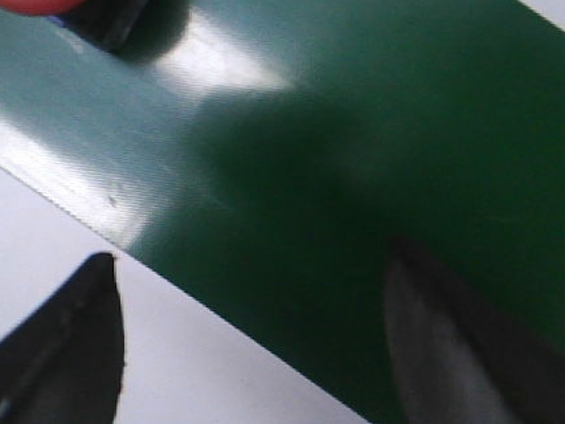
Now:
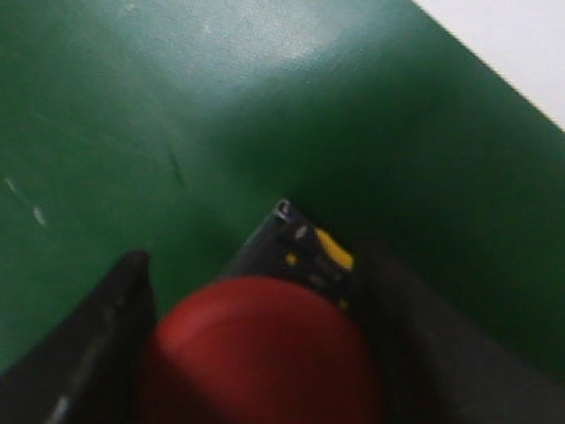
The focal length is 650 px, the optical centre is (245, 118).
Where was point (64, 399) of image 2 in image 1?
on the gripper
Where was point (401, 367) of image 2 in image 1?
on the gripper
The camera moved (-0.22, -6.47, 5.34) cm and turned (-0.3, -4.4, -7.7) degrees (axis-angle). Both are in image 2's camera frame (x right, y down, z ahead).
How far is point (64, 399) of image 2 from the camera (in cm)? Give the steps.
Match in image 1: it moves with the camera, so can't triangulate
Depth by eye ≈ 7.0 cm
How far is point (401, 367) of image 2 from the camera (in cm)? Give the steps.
Match in image 1: it moves with the camera, so can't triangulate
Depth by eye ≈ 8.6 cm
